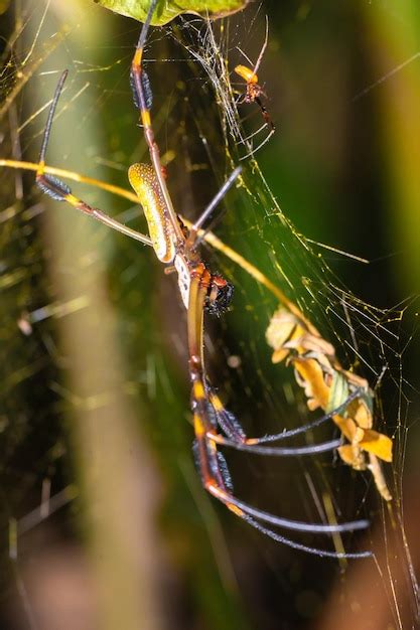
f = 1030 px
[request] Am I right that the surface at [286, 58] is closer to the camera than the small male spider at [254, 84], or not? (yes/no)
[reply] No
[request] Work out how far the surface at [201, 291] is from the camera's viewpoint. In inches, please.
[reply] Around 7.7in
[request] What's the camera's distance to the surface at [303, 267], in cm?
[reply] Around 21.0cm
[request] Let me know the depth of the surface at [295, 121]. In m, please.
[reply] Around 0.262m
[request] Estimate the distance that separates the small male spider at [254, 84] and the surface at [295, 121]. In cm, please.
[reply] Around 6.9cm
